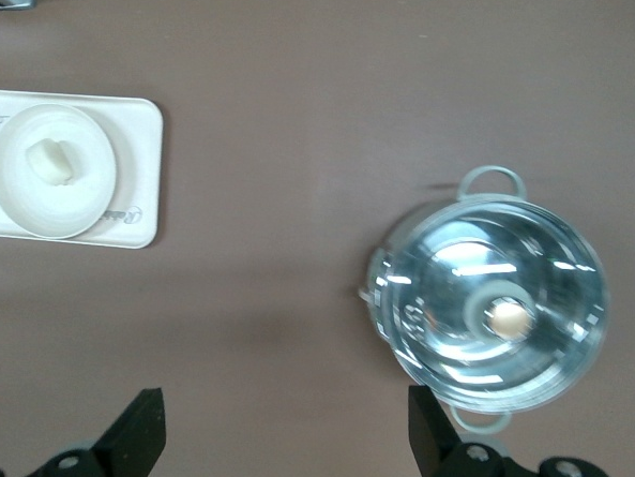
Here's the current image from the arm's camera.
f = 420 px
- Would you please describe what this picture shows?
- A robot's two black gripper fingers are seen over a brownish-grey surface, with a pot under a clear lid on the right and a white dish holding a small white item on a white tray on the left.
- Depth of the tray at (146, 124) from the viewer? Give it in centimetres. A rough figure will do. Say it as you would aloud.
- Sixty-one centimetres
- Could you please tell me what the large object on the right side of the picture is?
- A pot with a clear lid
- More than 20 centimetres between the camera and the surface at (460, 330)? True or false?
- True
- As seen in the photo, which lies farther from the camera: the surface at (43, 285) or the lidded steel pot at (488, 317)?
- The surface at (43, 285)
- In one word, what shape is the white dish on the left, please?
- Round
